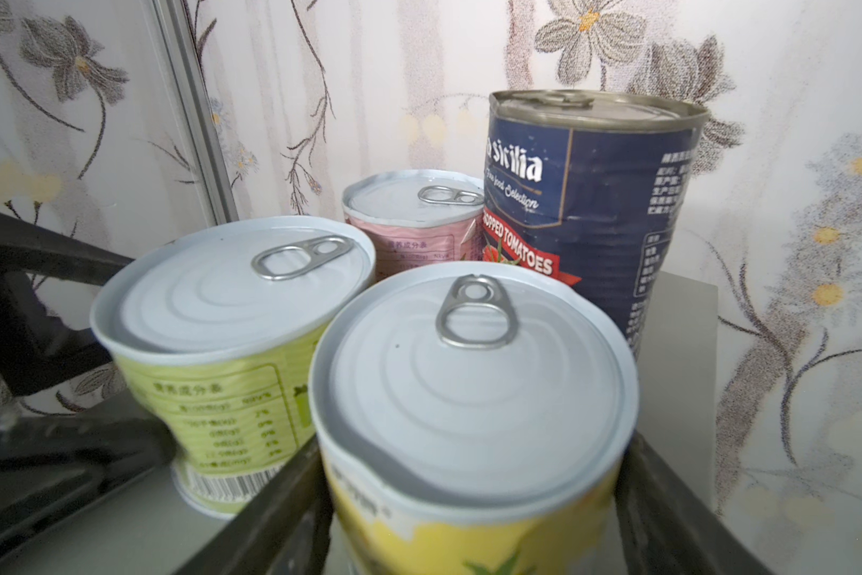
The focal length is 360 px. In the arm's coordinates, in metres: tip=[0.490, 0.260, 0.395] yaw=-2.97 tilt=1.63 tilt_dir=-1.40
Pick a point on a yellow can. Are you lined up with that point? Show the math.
Yellow can: pixel (476, 375)
Where the gripper would land if lowered vertically: (470, 448)
Offset right in the picture ~ 0.000 m
Offset up in the picture ~ -0.003 m
Picture right, in the arm's axes = (cos(yaw), sin(yaw)) = (cos(-2.97), sin(-2.97)) = (-0.985, -0.171)
Picture up, in the arm's axes = (-sin(yaw), cos(yaw)) = (0.171, -0.985)
Move = offset right * picture right + offset up * picture up = 0.000 * (-0.985, -0.171) + (-0.003) * (0.171, -0.985) = (-0.001, 0.003) m
New position = tip + move = (0.490, 0.260) + (-0.001, 0.003) = (0.489, 0.263) m
Distance to move = sqrt((-0.001)**2 + 0.003**2) = 0.003 m
Lined up (within 0.02 m)? 0.003 < 0.02, so yes
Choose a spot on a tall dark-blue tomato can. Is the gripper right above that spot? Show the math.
Tall dark-blue tomato can: pixel (589, 157)
Where the gripper would land if lowered vertically: (470, 448)
Offset right in the picture ~ 0.033 m
Offset up in the picture ~ 0.037 m
Picture right, in the arm's axes = (cos(yaw), sin(yaw)) = (cos(-2.97), sin(-2.97)) = (-0.985, -0.171)
Picture up, in the arm's axes = (-sin(yaw), cos(yaw)) = (0.171, -0.985)
Move = offset right * picture right + offset up * picture up = 0.033 * (-0.985, -0.171) + 0.037 * (0.171, -0.985) = (-0.026, -0.042) m
New position = tip + move = (0.490, 0.260) + (-0.026, -0.042) = (0.464, 0.218) m
Distance to move = sqrt((-0.026)**2 + (-0.042)**2) = 0.049 m
Lined up (within 0.02 m)? 0.049 >= 0.02, so no
